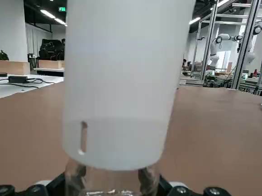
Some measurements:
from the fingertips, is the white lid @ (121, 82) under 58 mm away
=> no
